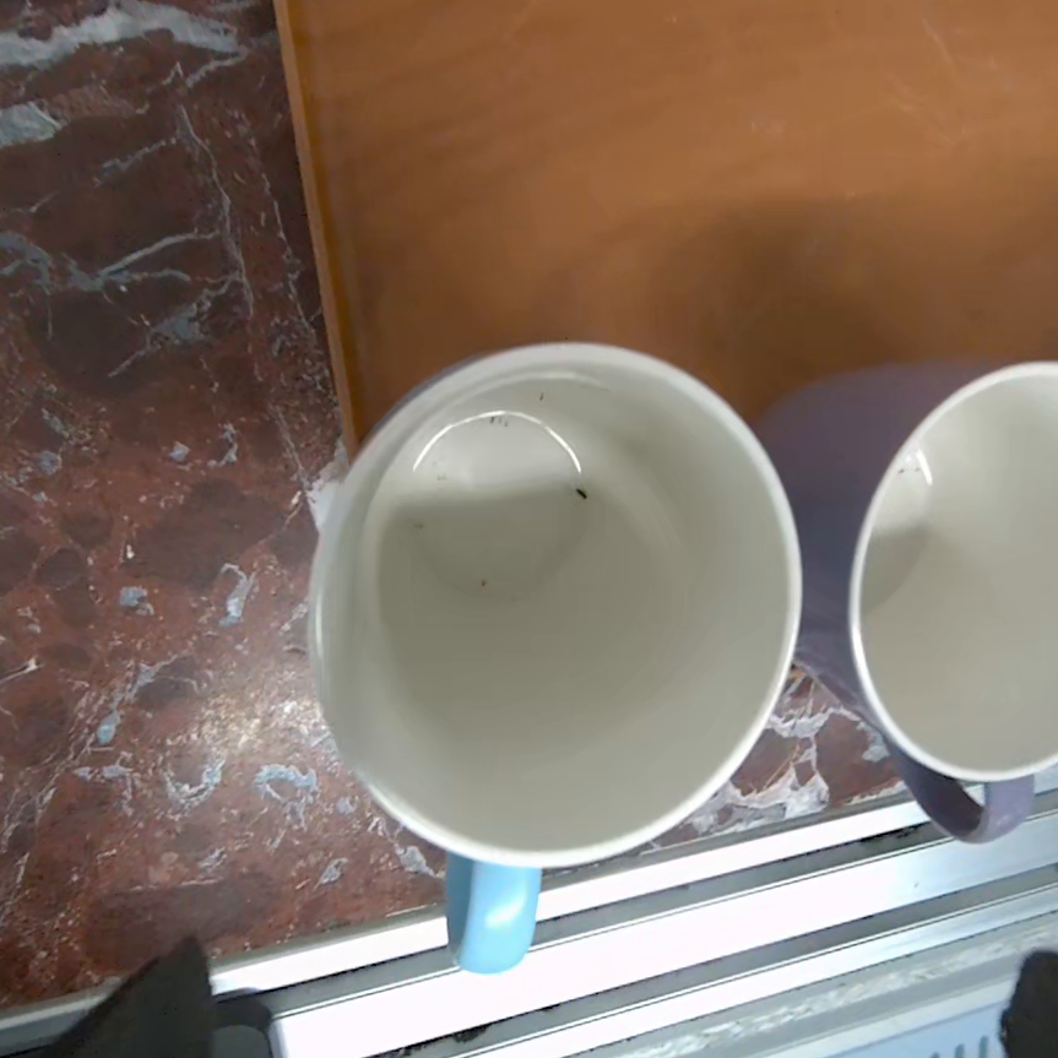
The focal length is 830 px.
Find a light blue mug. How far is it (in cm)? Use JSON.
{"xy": [555, 547], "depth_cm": 23.9}
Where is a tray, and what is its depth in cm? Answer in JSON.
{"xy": [769, 92], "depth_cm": 23.4}
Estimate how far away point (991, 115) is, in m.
0.253
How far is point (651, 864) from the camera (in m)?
0.273
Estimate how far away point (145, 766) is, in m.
0.226
